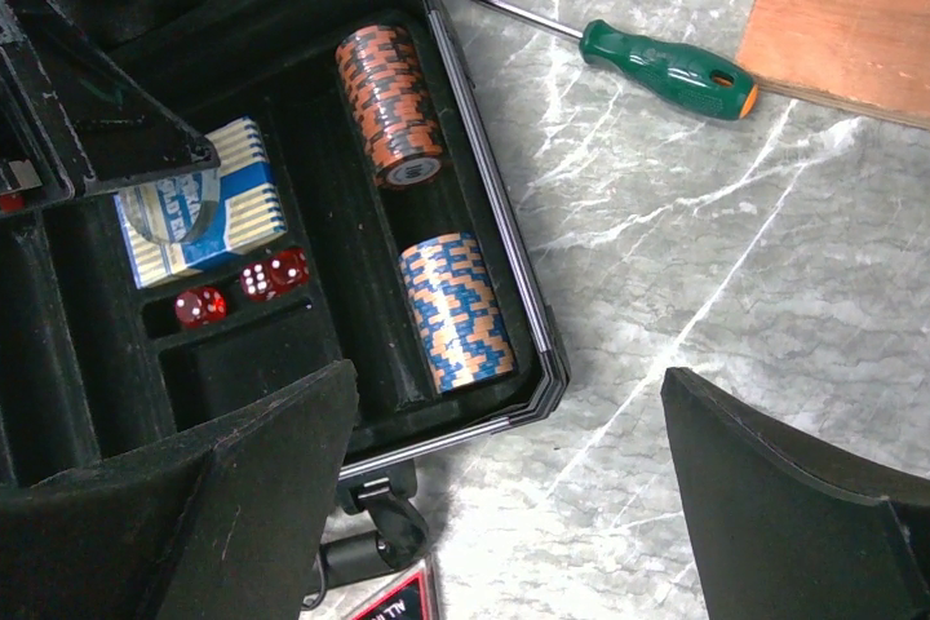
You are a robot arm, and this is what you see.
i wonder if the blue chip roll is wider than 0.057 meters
no

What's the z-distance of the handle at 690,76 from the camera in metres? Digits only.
0.256

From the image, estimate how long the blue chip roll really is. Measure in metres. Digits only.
0.066

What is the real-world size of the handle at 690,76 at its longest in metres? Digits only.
0.089

